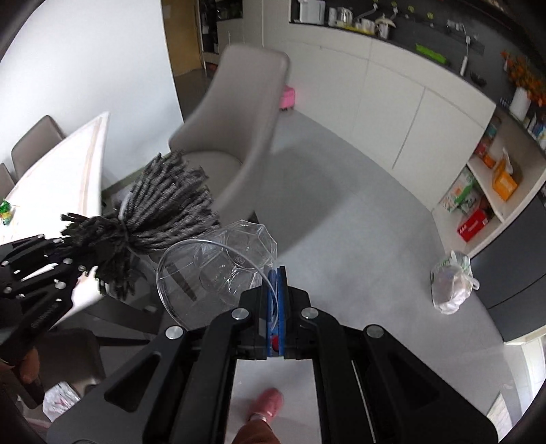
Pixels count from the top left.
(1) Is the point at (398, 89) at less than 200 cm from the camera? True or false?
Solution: true
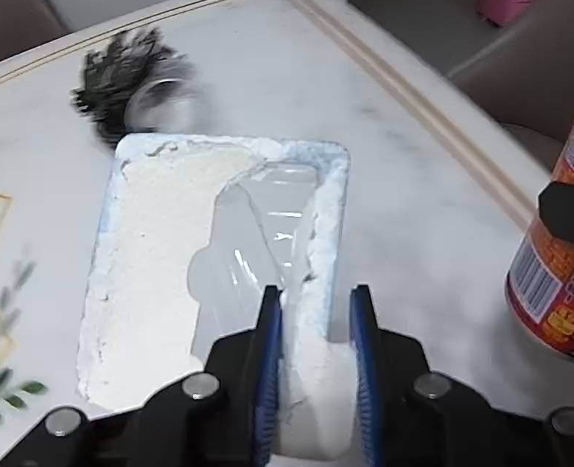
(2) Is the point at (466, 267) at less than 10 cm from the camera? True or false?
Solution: false
